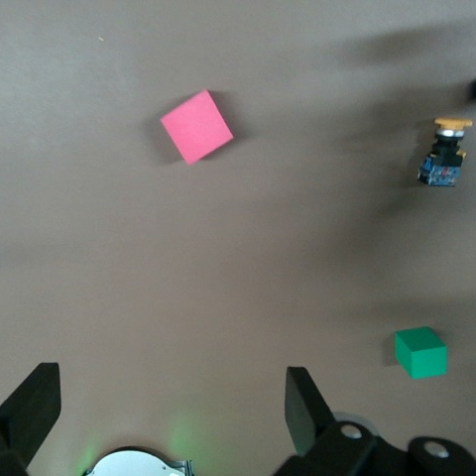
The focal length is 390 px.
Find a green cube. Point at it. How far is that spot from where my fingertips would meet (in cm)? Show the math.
Where the fingertips would meet: pixel (173, 387), depth ≈ 16.4 cm
Green cube: pixel (419, 351), depth ≈ 53.7 cm
Ahead = object depth - fingertip depth = 53.7 - 16.4 = 37.3 cm
Right of the fingertips ≈ 32.4 cm
Down from the fingertips ≈ 9.2 cm
Straight-line distance = √(ahead² + right² + down²) = √(37.3² + 32.4² + 9.2²) = 50.3 cm
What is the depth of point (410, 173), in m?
0.497
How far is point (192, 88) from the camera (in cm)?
46.0
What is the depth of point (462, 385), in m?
0.621
